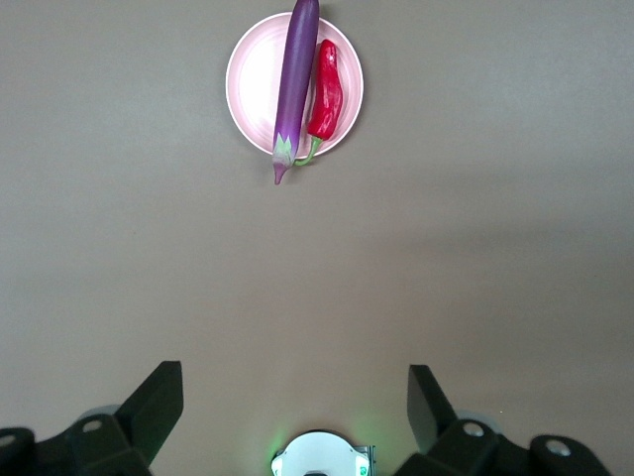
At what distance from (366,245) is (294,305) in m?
0.160

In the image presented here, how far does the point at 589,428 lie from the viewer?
0.695m

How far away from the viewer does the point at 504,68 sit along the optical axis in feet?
1.814

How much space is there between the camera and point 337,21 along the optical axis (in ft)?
1.797

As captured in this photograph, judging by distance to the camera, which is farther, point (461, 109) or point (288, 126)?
point (461, 109)

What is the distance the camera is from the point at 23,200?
24.76 inches

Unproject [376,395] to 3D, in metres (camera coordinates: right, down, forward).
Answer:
(0.103, 0.277, 0.695)

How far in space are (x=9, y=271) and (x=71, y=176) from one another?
214 millimetres

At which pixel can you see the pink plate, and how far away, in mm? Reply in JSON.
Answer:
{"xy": [253, 85], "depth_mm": 565}

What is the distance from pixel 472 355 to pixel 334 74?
51.3cm

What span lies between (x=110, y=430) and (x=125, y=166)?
593 mm

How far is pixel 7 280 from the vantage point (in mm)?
665

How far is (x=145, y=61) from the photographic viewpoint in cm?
57.0

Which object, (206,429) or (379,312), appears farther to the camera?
(206,429)

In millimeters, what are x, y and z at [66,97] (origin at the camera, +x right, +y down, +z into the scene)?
(-391, -223, 587)

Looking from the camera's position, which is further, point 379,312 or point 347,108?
point 379,312

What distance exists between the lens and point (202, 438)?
73.3 centimetres

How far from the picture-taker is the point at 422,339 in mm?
664
